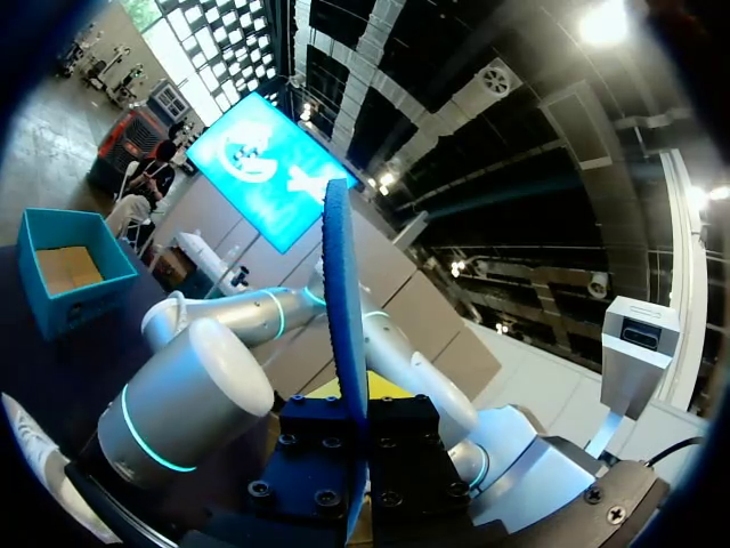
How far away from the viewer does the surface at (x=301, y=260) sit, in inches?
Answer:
around 81.9 in
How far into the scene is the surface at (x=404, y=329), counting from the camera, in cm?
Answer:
around 218.9 cm
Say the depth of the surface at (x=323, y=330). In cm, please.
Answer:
around 211.4 cm
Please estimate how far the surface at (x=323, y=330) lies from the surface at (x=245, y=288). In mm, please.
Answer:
around 778 mm
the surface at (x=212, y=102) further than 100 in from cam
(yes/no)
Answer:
yes
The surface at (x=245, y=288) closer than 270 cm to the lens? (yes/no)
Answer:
yes
